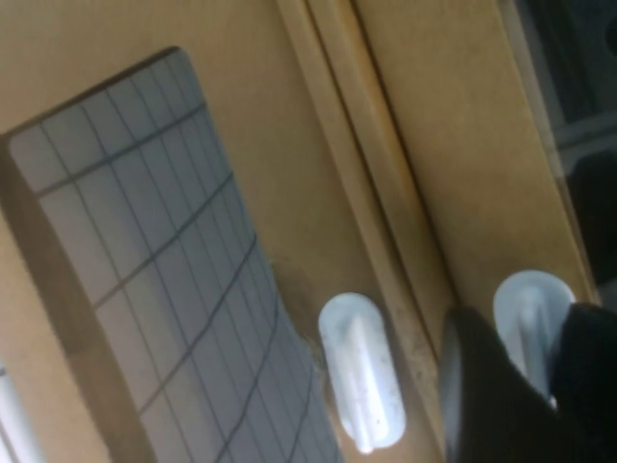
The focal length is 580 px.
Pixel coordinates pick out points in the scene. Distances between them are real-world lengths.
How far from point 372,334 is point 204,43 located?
7.5 cm

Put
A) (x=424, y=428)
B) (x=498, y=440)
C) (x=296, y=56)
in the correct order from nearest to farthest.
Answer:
(x=498, y=440)
(x=296, y=56)
(x=424, y=428)

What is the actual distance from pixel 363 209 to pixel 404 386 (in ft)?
0.147

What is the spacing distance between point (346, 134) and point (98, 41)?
0.066m

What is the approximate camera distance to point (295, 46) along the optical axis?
0.385 feet

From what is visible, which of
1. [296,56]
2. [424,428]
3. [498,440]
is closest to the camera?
[498,440]

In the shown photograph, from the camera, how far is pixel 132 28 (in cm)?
13.6

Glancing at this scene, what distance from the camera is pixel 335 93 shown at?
11.6 cm

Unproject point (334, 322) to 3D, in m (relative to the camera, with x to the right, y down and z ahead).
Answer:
(0.008, 0.020, 0.135)

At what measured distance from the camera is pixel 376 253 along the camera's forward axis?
125 millimetres

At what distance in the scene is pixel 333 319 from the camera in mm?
135

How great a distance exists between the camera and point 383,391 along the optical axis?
13.8cm

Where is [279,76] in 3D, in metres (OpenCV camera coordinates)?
(-0.005, -0.034, 0.122)

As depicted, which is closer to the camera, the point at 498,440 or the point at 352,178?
the point at 498,440

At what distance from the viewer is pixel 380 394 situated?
0.137 m

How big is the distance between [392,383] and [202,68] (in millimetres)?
85

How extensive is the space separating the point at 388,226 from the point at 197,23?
0.061 m

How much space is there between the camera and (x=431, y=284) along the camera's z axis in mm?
122

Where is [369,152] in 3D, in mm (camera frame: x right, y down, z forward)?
(14, -17, 118)

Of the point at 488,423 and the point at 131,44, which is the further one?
the point at 131,44

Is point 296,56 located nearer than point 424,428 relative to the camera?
Yes

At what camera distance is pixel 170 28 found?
0.433ft
